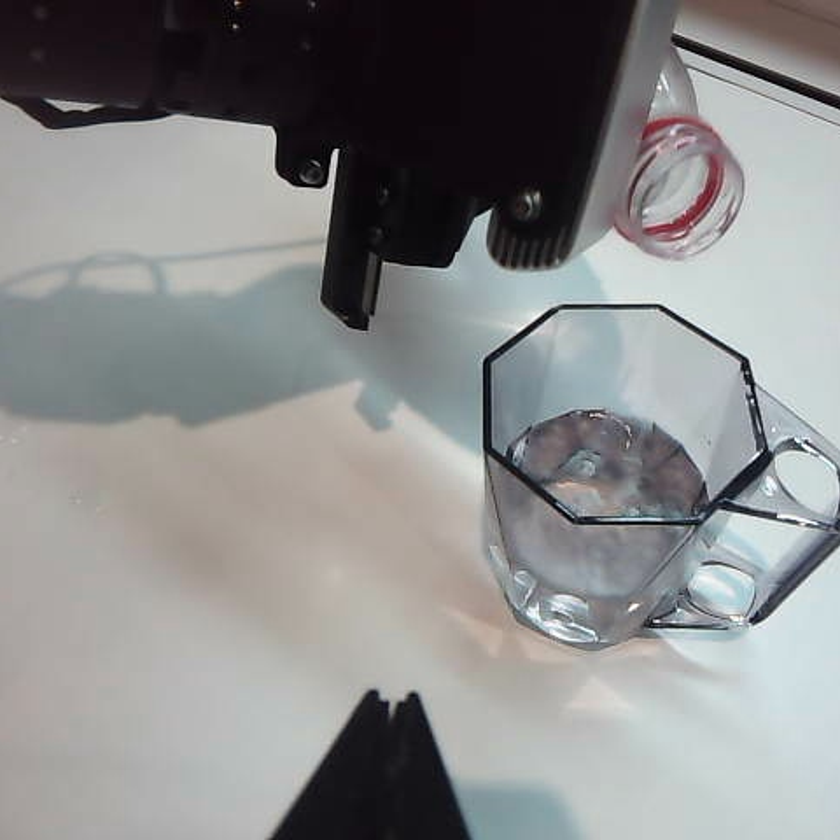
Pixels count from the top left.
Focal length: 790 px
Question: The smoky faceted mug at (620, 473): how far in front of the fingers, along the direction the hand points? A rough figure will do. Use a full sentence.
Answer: The approach-axis offset between the TCP and the smoky faceted mug at (620, 473) is 7 inches.

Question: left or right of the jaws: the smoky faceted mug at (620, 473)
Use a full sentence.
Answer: Relative to my fingers, the smoky faceted mug at (620, 473) is on my right.

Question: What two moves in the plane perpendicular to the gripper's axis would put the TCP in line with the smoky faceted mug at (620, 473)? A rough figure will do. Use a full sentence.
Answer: Aligning the claw with the smoky faceted mug at (620, 473) in the gripper's own frame takes 2 inches to the right and 4 inches down.

